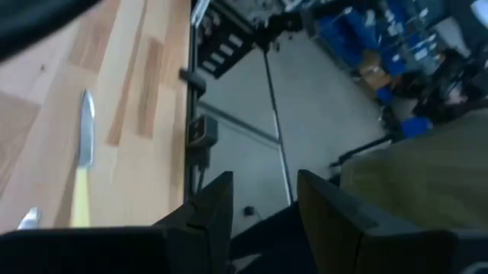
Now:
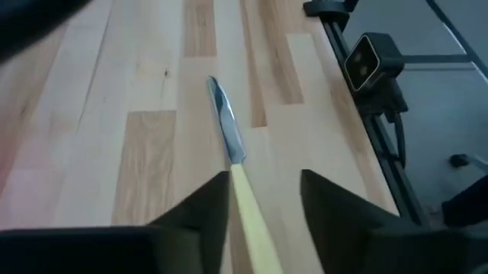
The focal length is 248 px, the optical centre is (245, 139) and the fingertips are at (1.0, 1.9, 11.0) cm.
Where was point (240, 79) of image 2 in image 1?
[111, 101]
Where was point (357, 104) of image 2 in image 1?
[186, 154]
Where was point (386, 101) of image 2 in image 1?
[201, 158]
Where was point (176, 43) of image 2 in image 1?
[64, 45]
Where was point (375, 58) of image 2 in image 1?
[204, 131]
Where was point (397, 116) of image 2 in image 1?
[203, 169]
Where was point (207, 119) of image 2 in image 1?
[69, 124]
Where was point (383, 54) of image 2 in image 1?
[208, 131]
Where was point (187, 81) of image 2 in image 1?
[62, 83]
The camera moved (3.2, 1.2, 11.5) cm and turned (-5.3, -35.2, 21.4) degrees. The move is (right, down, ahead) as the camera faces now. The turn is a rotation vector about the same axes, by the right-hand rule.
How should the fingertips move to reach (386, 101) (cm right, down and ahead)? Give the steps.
Same point in image 1: (201, 158)
Lens distortion: small, but the point shifts too little to triangulate reliably
Estimated depth ≈ 23.6 cm
Right of the camera ≈ 13.6 cm
Down from the camera ≈ -3.6 cm
Offset = (right, down, depth) − fingertips = (13.6, -3.6, 23.6) − (1.0, 1.9, 11.0) = (12.6, -5.5, 12.6) cm
Is that point where the fingertips would close? no
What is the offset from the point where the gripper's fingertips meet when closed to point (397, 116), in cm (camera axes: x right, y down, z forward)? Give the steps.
Same point in image 1: (203, 169)
Lens distortion: small, but the point shifts too little to triangulate reliably
Estimated depth ≈ 23.0 cm
Right of the camera ≈ 14.3 cm
Down from the camera ≈ -2.2 cm
Offset = (right, down, depth) − fingertips = (14.3, -2.2, 23.0) − (1.0, 1.9, 11.0) = (13.3, -4.1, 12.0) cm
Is that point where the fingertips would close? no
